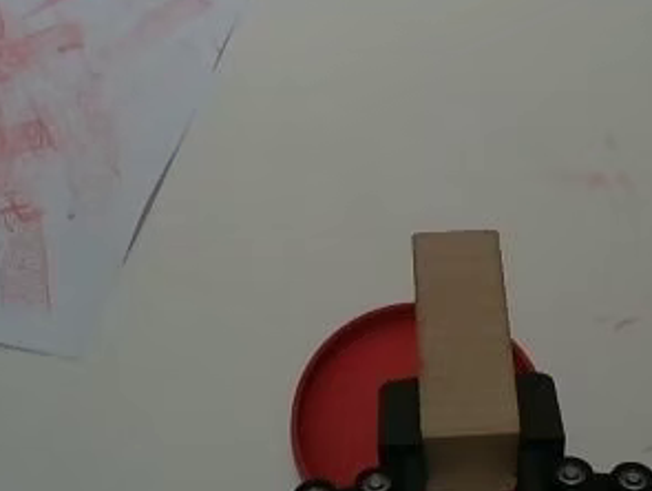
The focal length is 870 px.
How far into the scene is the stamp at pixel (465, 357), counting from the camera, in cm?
16.1 cm
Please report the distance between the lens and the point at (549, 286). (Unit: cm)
25.7 cm
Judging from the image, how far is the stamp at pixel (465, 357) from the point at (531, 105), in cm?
14.5 cm
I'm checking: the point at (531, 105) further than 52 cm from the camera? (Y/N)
N
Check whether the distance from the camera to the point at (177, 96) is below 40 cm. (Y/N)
Y
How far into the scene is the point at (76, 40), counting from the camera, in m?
0.302 m
